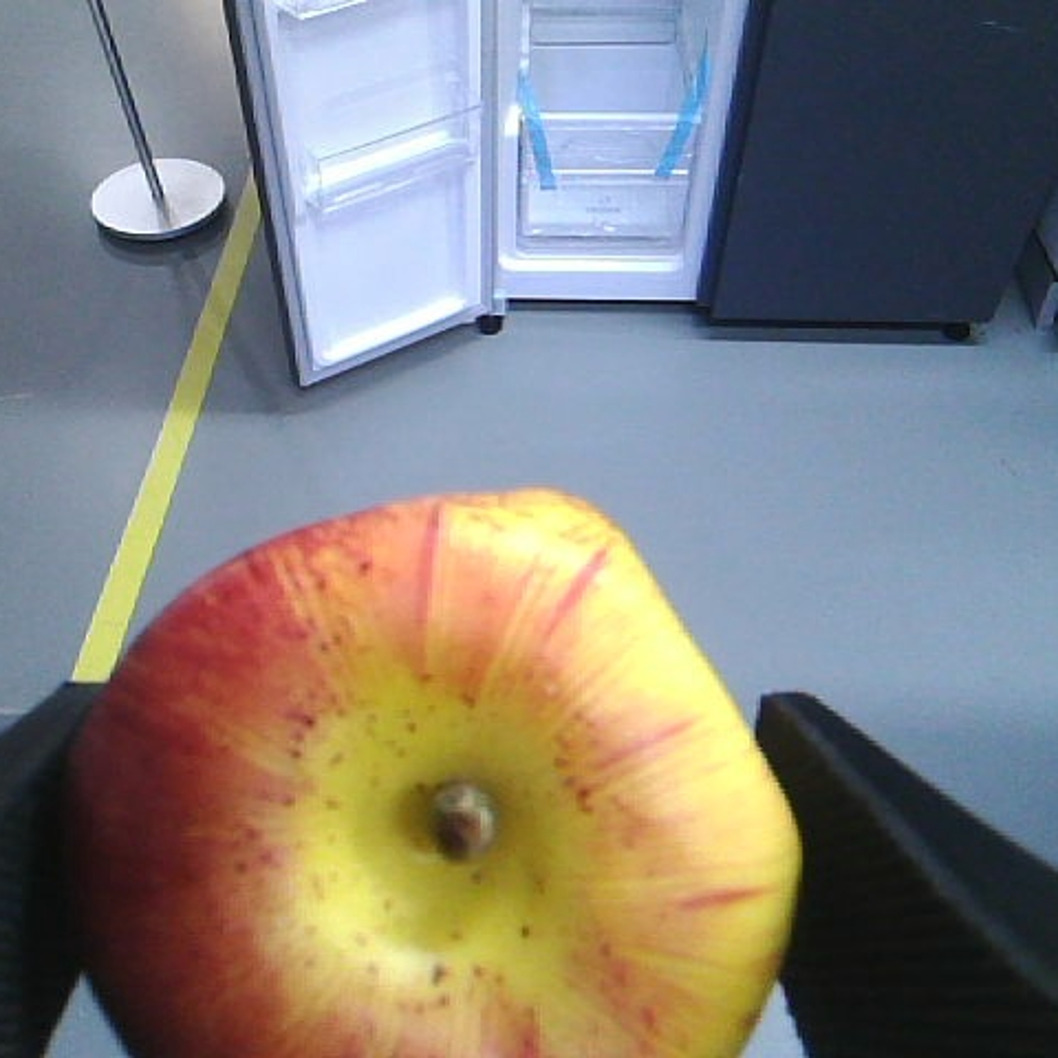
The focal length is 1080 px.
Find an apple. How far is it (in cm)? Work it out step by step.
Pixel: (424, 792)
Edge pixels: (69, 773), (768, 773)
Apparent size = 768 - 69 = 699 px
Physical size: about 6.4 cm
Depth = focal length * physical size / apparent size = 1080 * 6.4 / 699 = 9.9 cm
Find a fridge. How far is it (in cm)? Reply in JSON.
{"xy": [468, 155], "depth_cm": 163.4}
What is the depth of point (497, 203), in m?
1.767
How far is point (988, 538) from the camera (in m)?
1.581
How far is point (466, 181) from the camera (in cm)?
168.1
